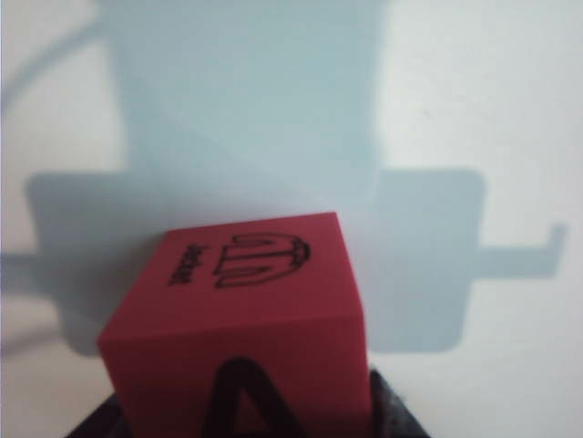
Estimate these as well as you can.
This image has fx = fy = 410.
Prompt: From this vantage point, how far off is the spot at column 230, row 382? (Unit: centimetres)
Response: Depth: 8.2cm.

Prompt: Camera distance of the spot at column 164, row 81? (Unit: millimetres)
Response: It's about 110mm away.

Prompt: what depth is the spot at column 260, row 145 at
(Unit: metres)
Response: The camera is 0.117m from the spot at column 260, row 145.

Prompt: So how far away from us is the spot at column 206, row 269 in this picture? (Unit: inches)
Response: About 3.9in from the camera.

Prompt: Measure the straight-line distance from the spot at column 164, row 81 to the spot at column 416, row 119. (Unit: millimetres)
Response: Approximately 69mm.

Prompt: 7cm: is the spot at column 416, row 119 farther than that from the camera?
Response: yes

